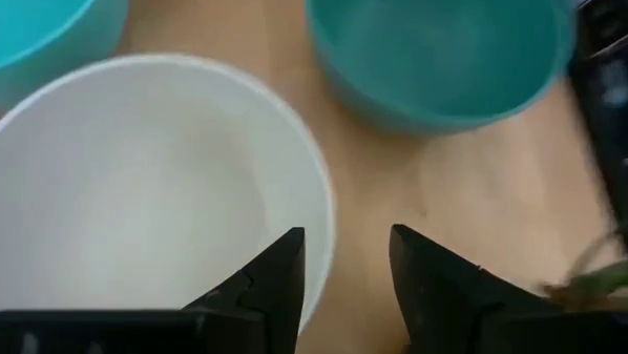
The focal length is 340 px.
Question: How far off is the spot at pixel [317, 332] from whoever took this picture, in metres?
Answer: Roughly 0.204 m from the viewpoint.

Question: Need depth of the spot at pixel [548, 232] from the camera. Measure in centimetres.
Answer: It's about 24.2 cm away.

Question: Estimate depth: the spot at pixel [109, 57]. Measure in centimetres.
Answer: Approximately 22.7 cm.

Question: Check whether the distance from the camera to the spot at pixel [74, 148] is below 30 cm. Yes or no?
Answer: yes

